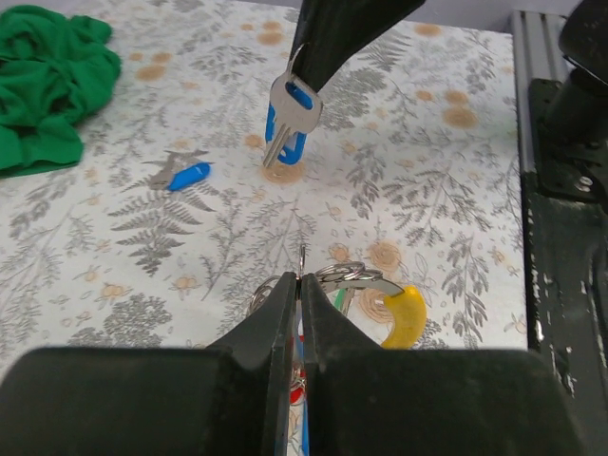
Of the spot at pixel column 571, row 430 and the spot at pixel column 243, row 182, the shallower in depth is the spot at pixel column 571, row 430.
The spot at pixel column 93, row 61 lies at a distance from the spot at pixel column 571, row 430 of about 549 mm.
Between the spot at pixel column 93, row 61 and the spot at pixel column 587, row 255, the object deeper in the scene is the spot at pixel column 93, row 61.
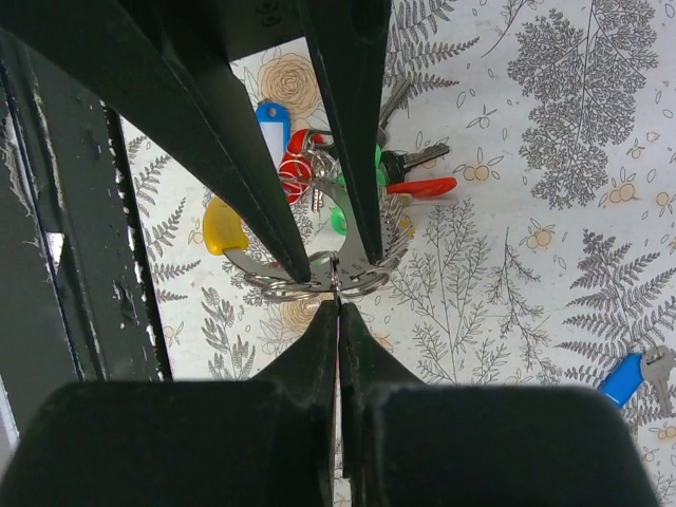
The spot at pixel column 273, row 132 lies at a distance from the spot at pixel column 645, row 58 of about 234 mm.
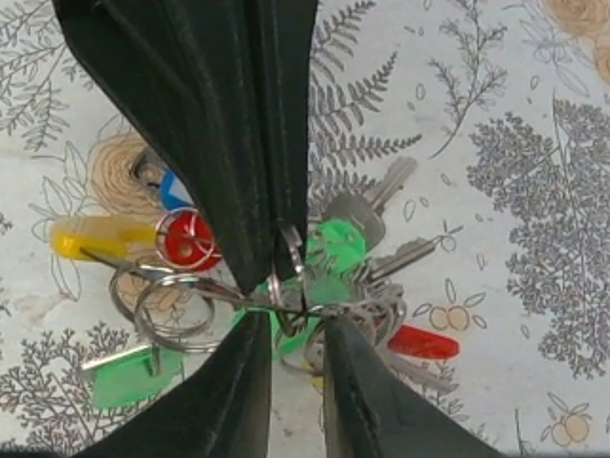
The spot at pixel column 428, row 263 lies at a distance from the spot at pixel column 56, row 259 of about 142 mm.
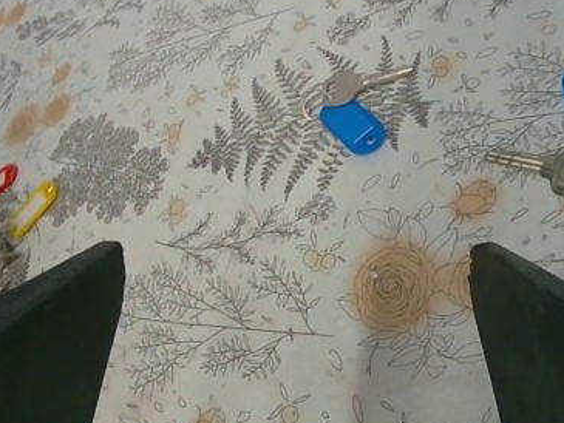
The spot at pixel column 190, row 216 lies at a distance from the spot at pixel column 70, row 87 of about 201 mm.
